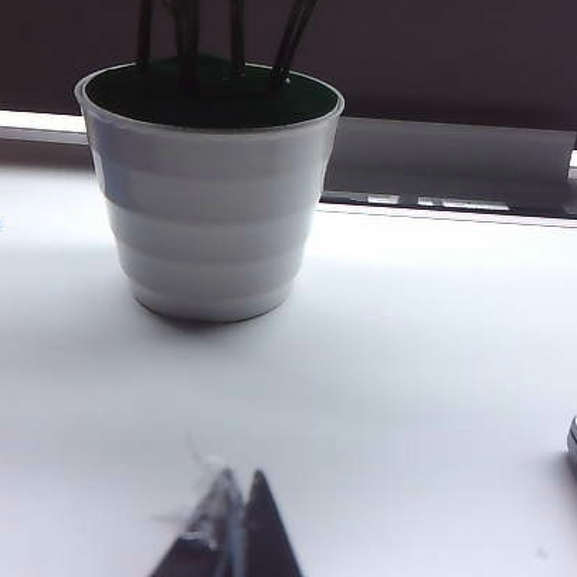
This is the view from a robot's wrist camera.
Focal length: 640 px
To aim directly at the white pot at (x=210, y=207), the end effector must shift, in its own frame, down.
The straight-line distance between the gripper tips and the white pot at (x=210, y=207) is 264mm.
